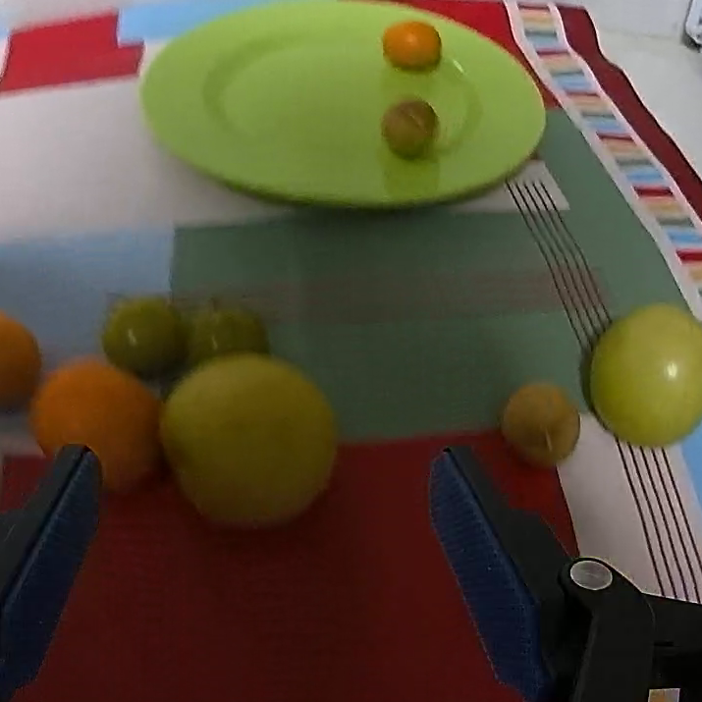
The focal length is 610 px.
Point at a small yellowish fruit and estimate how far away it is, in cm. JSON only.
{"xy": [540, 421], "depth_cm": 17.1}
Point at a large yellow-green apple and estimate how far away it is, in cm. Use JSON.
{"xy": [248, 449], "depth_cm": 14.8}
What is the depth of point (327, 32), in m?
0.371
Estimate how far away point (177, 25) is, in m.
0.394
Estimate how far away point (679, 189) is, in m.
0.279
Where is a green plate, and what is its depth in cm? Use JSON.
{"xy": [278, 95], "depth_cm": 33.0}
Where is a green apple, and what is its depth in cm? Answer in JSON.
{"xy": [653, 372], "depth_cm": 16.4}
